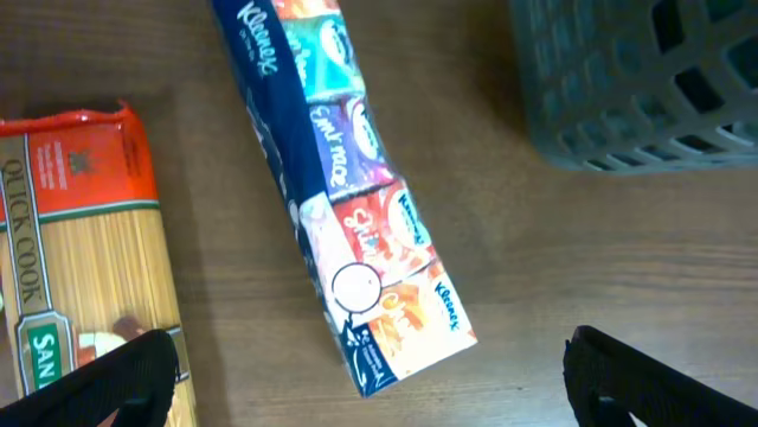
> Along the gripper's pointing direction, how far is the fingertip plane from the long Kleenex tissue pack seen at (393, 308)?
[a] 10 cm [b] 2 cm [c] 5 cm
a
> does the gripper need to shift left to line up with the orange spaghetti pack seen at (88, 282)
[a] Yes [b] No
a
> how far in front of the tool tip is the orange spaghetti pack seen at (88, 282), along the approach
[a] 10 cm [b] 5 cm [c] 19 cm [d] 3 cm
a
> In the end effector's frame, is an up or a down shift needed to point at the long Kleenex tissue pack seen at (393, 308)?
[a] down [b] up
a
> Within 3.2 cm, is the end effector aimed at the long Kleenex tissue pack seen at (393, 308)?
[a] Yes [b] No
b
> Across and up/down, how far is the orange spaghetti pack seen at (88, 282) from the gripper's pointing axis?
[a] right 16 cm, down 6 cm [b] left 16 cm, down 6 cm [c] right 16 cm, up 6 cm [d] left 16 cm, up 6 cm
b
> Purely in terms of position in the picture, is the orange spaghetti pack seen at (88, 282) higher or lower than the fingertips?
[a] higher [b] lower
a
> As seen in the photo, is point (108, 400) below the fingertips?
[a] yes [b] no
a
